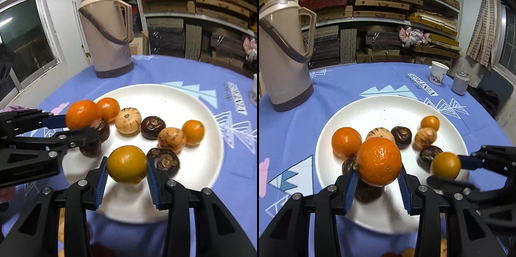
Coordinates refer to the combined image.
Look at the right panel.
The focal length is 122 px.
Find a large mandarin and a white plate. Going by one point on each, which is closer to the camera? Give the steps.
Large mandarin: at (379, 161), depth: about 9.3 cm
White plate: at (377, 106), depth: about 26.3 cm
Comparison: 9.3 < 26.3
Closer: large mandarin
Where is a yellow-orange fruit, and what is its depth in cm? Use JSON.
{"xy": [446, 165], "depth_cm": 11.3}
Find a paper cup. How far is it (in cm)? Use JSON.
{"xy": [438, 73], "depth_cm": 38.3}
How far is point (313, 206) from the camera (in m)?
0.06
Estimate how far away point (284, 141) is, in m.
0.21
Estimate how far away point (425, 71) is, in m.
0.51
